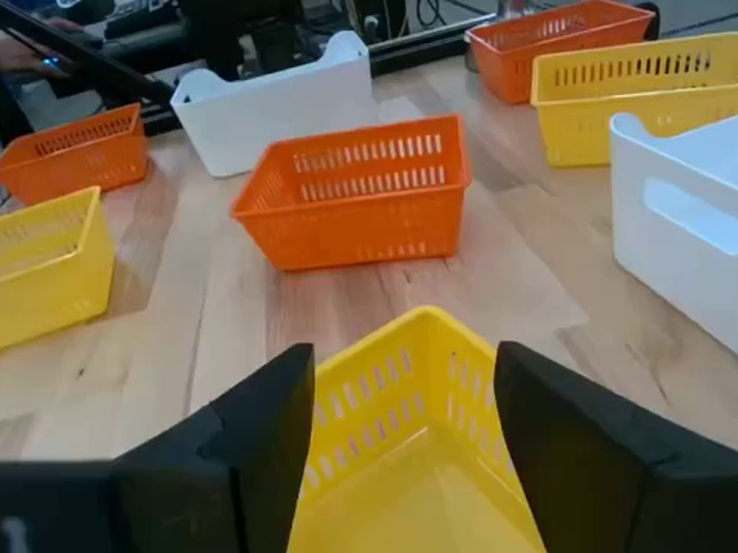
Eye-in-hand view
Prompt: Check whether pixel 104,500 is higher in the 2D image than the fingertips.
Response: no

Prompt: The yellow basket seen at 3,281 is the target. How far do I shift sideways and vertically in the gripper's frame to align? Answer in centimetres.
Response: 23.6 cm left; 5.5 cm down

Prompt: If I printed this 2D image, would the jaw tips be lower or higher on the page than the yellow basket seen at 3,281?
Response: lower

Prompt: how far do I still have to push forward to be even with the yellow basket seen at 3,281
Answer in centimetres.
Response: 19.9 cm

